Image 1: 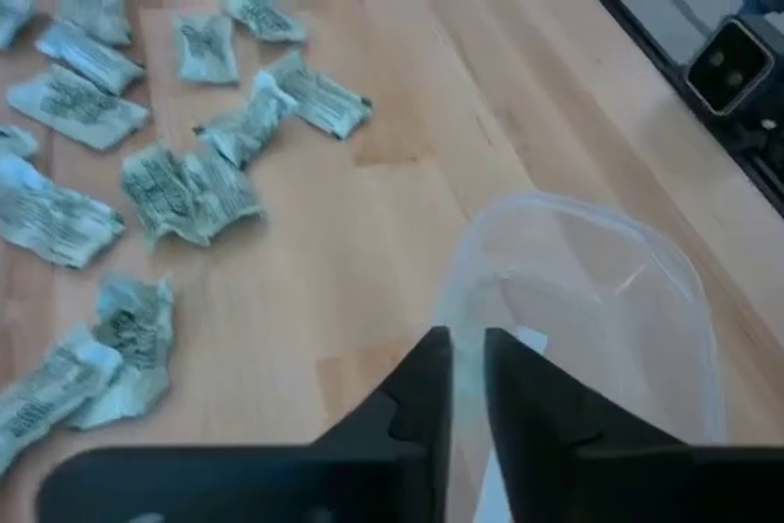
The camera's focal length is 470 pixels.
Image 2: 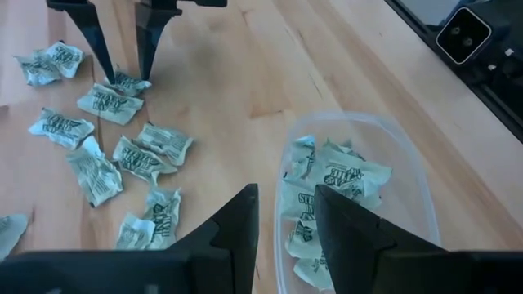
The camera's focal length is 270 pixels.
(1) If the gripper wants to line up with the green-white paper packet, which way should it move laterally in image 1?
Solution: Left.
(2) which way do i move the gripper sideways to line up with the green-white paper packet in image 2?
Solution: Left.
